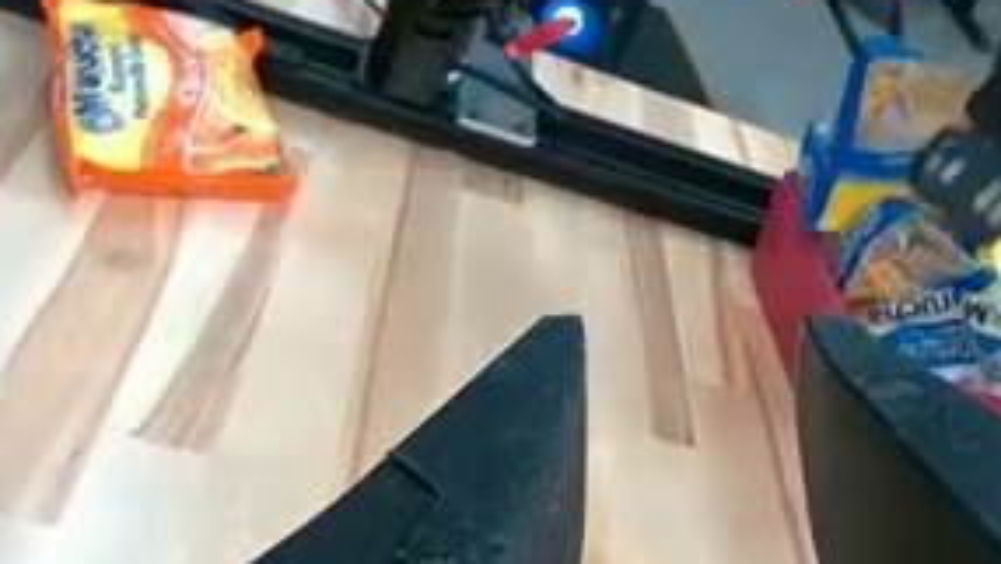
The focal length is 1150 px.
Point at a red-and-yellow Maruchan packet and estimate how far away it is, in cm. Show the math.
Position in the image: (169, 131)
Edges: (53, 88), (262, 98)
Span in pixels = √((262 − 53)² + (98 − 88)²) = 209 px
True span ≈ 10.1 cm
Depth = focal length × true span ÷ span in pixels = 1150 × 10.1 ÷ 209 = 55.6 cm
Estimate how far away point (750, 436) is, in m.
0.590
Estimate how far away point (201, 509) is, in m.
0.423
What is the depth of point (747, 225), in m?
0.747
